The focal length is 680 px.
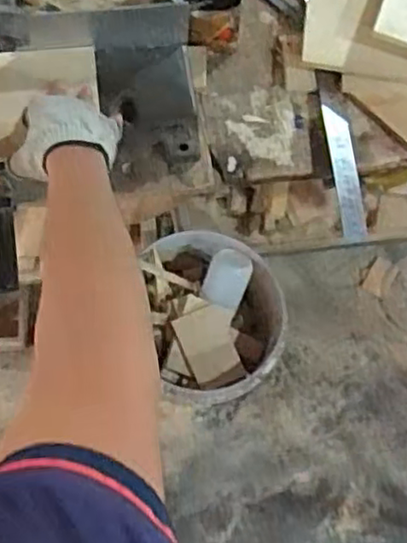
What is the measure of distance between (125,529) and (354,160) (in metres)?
0.59

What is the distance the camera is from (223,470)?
1.39 meters

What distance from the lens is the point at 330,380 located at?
4.787ft

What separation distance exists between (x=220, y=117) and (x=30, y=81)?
0.755 feet

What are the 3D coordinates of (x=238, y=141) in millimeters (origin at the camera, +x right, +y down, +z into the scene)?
(41, -156, 799)

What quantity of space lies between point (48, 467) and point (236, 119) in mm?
603

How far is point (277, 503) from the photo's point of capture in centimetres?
137.8

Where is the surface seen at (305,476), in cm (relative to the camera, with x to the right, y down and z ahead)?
(19.2, 39.1, 140.0)

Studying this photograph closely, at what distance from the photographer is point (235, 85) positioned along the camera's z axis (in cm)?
82.1

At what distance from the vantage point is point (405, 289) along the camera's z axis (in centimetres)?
151.3

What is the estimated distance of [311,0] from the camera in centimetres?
81.3

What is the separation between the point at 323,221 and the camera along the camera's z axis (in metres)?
1.31

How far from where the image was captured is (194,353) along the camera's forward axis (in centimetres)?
119.5

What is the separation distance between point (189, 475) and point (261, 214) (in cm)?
52.2

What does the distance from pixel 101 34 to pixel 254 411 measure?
902 millimetres

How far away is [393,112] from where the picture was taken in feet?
2.69

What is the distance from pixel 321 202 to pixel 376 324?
35.3 cm

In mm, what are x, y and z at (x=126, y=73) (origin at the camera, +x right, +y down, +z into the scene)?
(-87, -224, 743)
